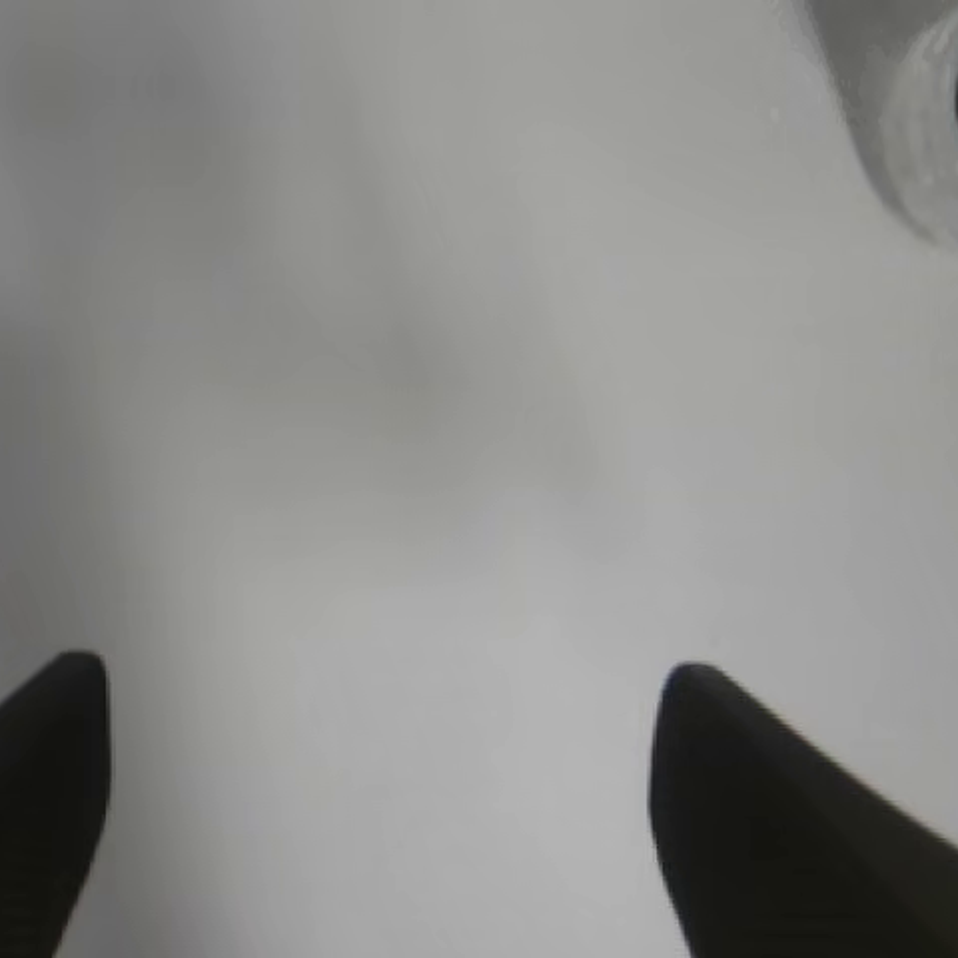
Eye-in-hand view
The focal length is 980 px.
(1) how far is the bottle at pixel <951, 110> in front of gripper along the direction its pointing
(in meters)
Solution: 0.123 meters
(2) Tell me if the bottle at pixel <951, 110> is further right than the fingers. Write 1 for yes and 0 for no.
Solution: 1
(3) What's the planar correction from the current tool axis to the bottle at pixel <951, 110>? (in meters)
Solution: right by 0.121 meters and up by 0.064 meters
